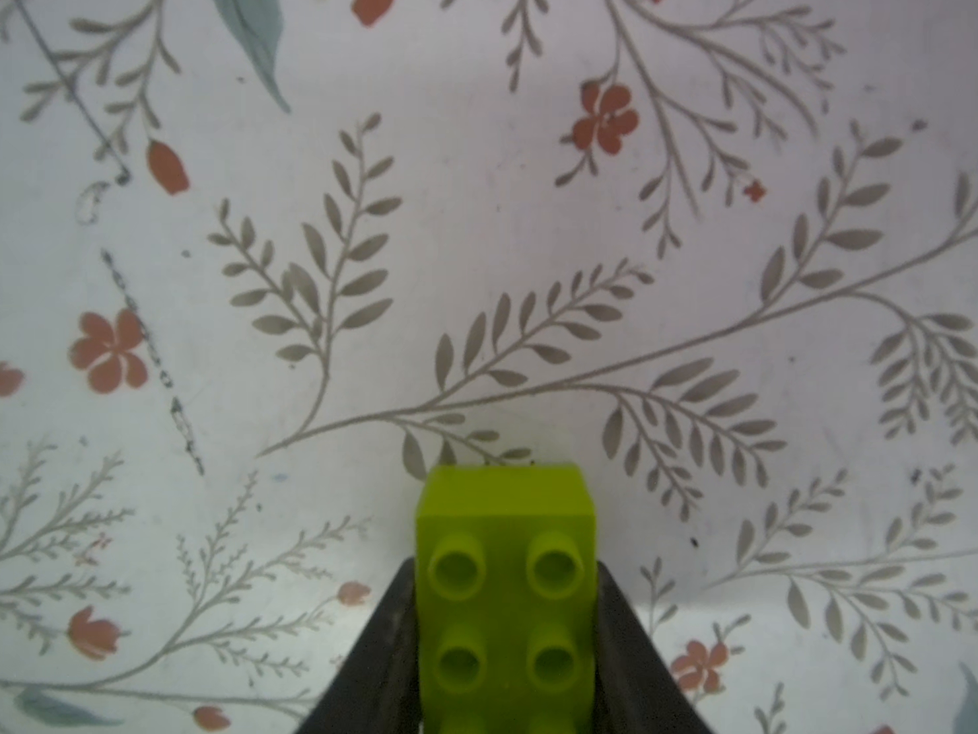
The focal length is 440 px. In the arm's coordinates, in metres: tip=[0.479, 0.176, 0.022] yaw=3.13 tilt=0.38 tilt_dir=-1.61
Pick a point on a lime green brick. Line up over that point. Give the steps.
Lime green brick: at (508, 608)
Where the gripper would land: (507, 588)
Offset right in the picture ~ 0.000 m
Offset up in the picture ~ 0.009 m (measured in the arm's xy plane; from this camera angle, the point appears below the landing spot)
Picture right, in the arm's axes = (cos(yaw), sin(yaw)) = (cos(3.13), sin(3.13)) = (-1.000, 0.012)
Picture up, in the arm's axes = (-sin(yaw), cos(yaw)) = (-0.012, -1.000)
Move = offset right * picture right + offset up * picture up = 0.000 * (-1.000, 0.012) + 0.009 * (-0.012, -1.000) = (0.000, -0.009) m
Goal = tip + move = (0.479, 0.176) + (0.000, -0.009) = (0.479, 0.167) m
Length of the move = sqrt(0.000**2 + (-0.009)**2) = 0.009 m
Lined up already (within 0.02 m)? 0.009 < 0.02, so yes
